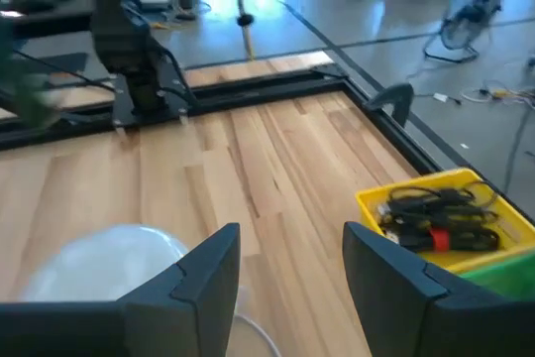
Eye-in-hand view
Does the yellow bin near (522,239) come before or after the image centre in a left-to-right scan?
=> after
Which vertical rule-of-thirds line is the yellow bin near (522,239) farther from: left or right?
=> left
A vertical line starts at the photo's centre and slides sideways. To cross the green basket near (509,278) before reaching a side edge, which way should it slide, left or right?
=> right
